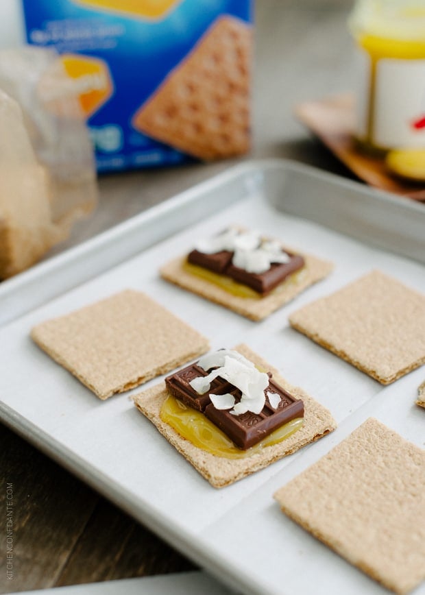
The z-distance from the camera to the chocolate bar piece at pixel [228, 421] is 47.2 centimetres.
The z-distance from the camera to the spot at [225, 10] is 67.7 centimetres.
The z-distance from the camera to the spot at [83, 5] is 65.1 centimetres.
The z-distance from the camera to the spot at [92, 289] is 58.7 centimetres.
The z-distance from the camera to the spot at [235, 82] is 69.9 centimetres.
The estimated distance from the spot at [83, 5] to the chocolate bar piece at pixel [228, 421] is 29.9 centimetres.
